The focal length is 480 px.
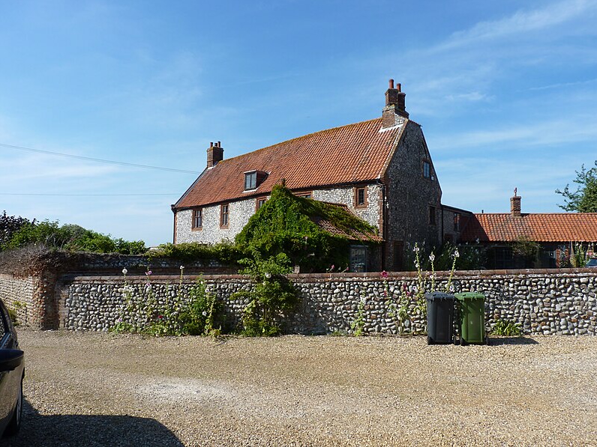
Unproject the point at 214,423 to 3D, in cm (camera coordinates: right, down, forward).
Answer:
(-103, 245, 587)

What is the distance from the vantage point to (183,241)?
34.6 meters

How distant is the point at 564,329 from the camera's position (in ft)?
37.4

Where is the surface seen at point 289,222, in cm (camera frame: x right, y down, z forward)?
(-36, -6, 2028)

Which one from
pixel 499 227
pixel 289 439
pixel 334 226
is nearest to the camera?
pixel 289 439

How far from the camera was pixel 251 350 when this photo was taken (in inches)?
420

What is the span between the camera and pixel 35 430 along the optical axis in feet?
18.6

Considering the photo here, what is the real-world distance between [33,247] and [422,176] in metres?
19.8

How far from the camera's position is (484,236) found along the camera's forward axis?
30297mm

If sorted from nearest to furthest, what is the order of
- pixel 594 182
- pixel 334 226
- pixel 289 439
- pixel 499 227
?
pixel 289 439
pixel 334 226
pixel 499 227
pixel 594 182

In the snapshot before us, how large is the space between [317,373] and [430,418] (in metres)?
2.79

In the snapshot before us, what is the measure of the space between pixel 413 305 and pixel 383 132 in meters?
15.9

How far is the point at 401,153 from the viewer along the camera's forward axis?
2512cm

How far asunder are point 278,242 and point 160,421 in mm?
11705

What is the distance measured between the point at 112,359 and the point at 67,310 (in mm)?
5004

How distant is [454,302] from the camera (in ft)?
35.6

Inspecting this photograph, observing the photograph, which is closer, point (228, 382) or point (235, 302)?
point (228, 382)

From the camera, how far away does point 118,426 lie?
578cm

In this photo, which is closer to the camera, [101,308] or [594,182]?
[101,308]

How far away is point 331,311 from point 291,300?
1.07m

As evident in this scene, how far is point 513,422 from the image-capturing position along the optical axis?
583cm

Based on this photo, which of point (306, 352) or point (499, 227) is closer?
point (306, 352)

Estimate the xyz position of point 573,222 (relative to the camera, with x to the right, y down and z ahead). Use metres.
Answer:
(17.36, -0.05, 30.36)
